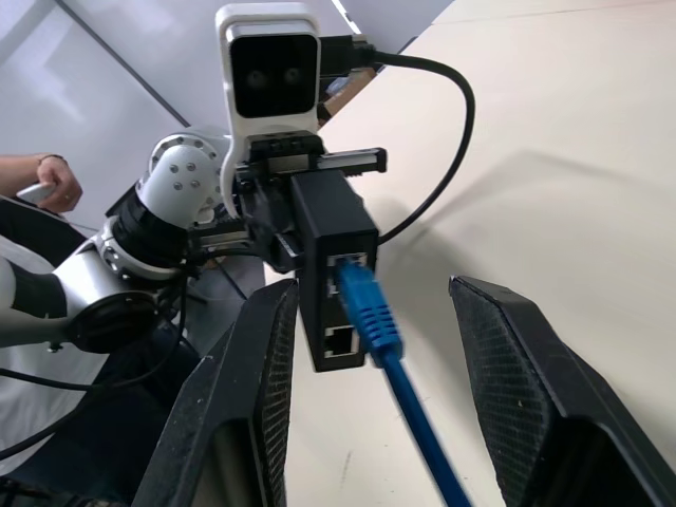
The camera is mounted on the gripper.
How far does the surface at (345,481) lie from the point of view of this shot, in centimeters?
Somewhere near 22.4 centimeters.
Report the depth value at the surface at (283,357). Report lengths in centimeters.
Roughly 7.7 centimeters.
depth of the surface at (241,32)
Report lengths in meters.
0.157 meters, roughly.
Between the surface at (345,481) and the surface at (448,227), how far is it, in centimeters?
It comes to 18.6 centimeters.
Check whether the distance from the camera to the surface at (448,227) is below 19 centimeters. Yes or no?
no
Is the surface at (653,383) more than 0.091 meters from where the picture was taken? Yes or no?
yes
